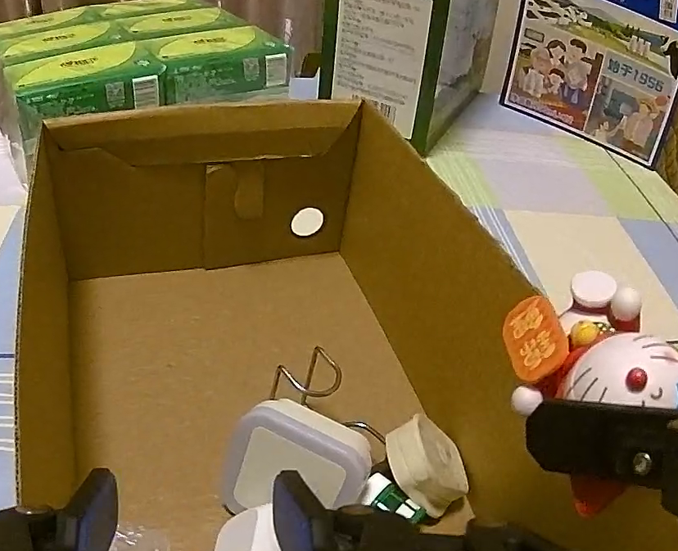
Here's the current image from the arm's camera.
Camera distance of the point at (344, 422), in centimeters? 35.1 cm
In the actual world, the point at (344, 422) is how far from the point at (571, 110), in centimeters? 57.7 cm
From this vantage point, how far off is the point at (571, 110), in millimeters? 738 mm
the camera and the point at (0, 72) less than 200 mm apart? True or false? false
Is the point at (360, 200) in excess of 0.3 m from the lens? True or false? true
